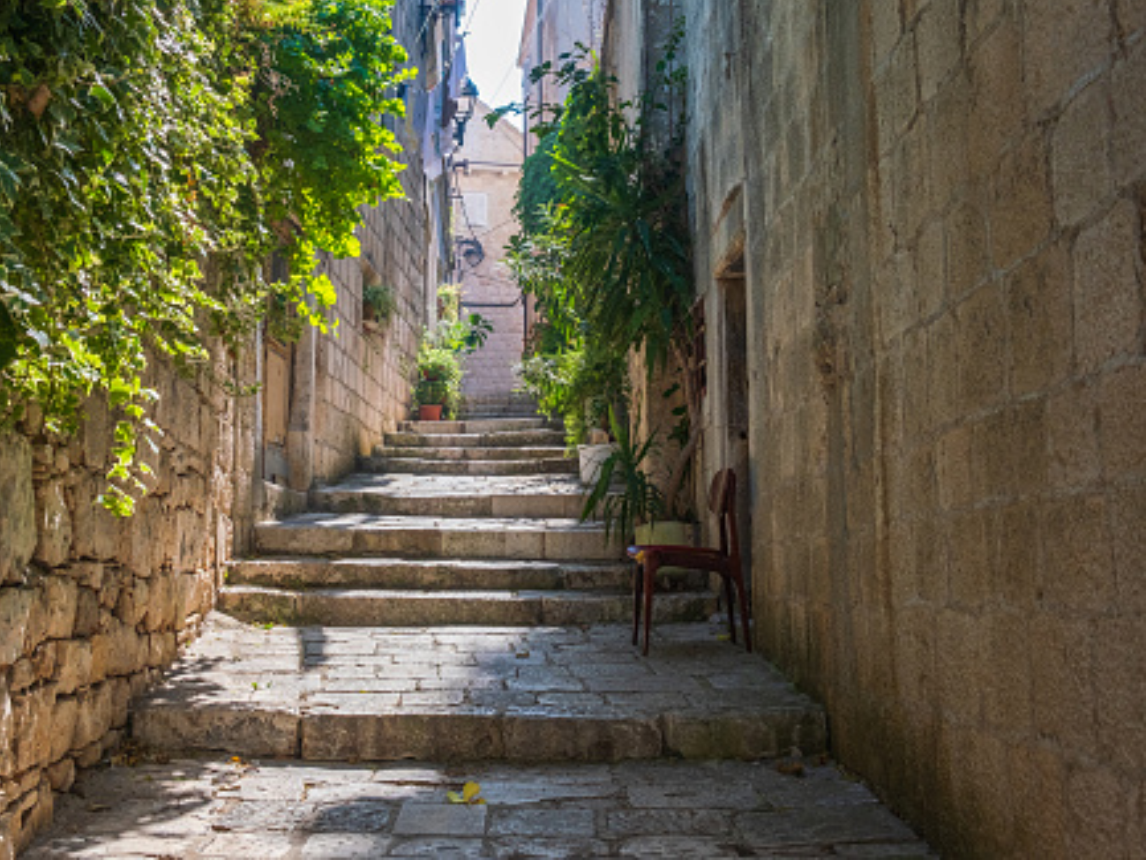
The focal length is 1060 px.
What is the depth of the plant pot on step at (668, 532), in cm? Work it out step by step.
Edge pixels: (634, 532), (694, 532)
Real size ≈ 33.9 cm
Size in pixels = 694 - 634 = 60 px
Distance from the camera = focal length * real size / size in pixels = 1060 * 33.9 / 60 = 598.9 cm
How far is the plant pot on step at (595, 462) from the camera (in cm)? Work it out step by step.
Edge pixels: (591, 444), (591, 486)
Real size ≈ 30.4 cm
Size in pixels = 486 - 444 = 42 px
Distance from the camera = focal length * real size / size in pixels = 1060 * 30.4 / 42 = 767.2 cm
